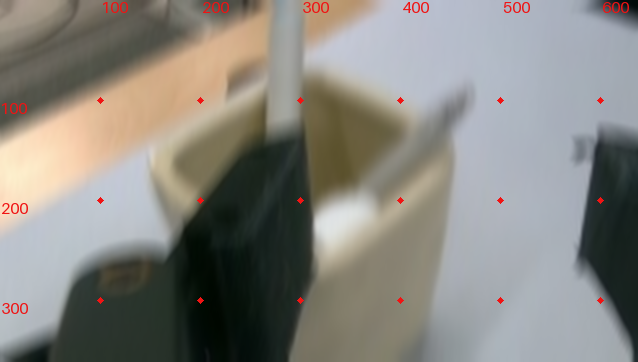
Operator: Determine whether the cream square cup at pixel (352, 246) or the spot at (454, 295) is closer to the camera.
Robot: cream square cup at pixel (352, 246)
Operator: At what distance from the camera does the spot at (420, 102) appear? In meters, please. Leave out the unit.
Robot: 0.386
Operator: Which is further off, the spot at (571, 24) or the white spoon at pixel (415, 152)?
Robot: spot at (571, 24)
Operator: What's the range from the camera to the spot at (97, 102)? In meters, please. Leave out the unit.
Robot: 0.435
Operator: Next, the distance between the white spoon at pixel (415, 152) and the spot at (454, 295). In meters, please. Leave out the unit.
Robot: 0.113
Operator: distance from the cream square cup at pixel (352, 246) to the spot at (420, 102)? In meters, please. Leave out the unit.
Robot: 0.244
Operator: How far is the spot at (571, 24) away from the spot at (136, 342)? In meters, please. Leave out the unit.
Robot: 0.477
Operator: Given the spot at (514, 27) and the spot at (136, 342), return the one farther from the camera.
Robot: spot at (514, 27)
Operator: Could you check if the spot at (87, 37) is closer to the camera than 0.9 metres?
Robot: No
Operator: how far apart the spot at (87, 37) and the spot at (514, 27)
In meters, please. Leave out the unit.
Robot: 1.499
